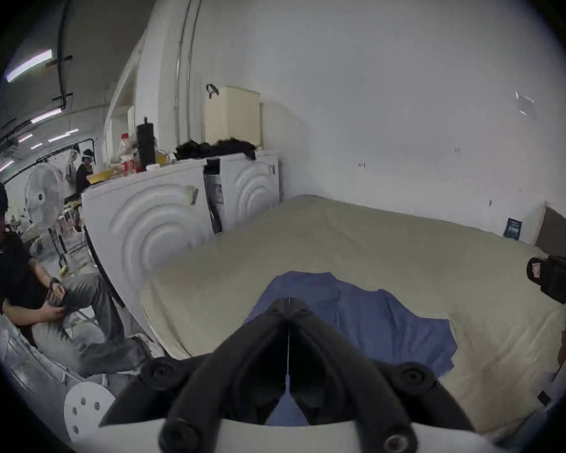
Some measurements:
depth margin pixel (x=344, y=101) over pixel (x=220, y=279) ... 47 cm.
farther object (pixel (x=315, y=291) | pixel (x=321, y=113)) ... Pixel (x=321, y=113).
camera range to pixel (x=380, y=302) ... 40 cm.
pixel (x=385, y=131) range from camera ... 93 cm.
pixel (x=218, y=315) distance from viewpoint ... 40 cm.
